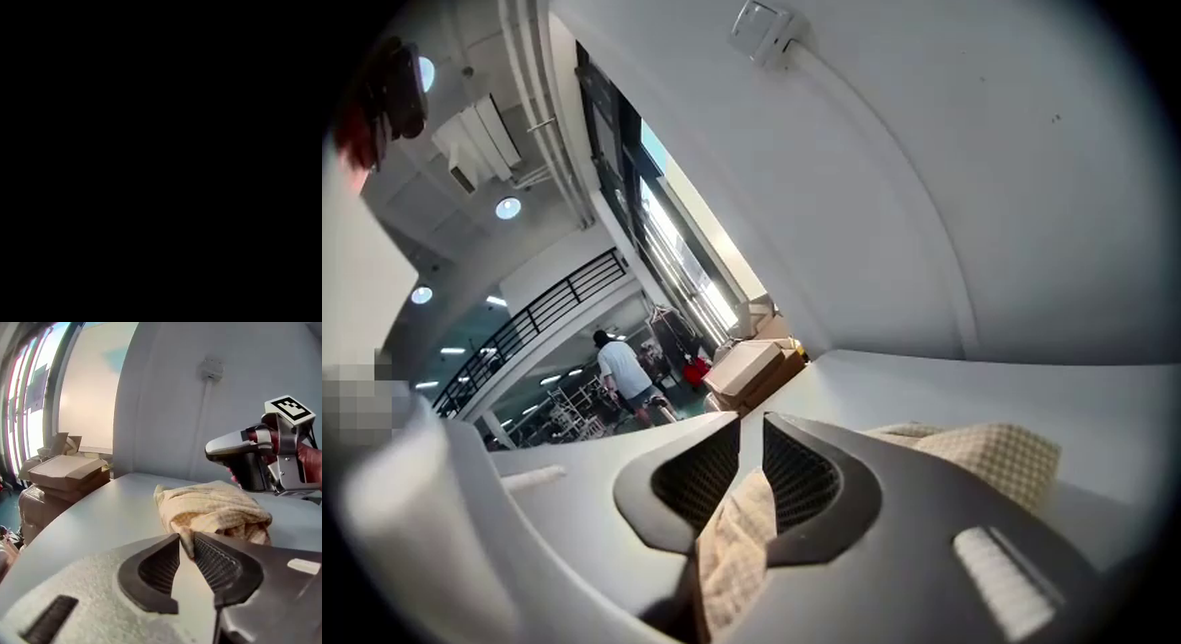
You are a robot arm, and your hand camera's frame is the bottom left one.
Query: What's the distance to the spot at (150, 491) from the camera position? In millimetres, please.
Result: 351 millimetres.
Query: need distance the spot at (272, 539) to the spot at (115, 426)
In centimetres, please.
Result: 64.2 centimetres.
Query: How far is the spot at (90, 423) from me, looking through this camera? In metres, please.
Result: 0.718 metres.
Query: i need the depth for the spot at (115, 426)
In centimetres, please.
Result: 42.9 centimetres.
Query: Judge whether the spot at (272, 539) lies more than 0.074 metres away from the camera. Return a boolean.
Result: True
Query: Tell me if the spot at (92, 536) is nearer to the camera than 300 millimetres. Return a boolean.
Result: True
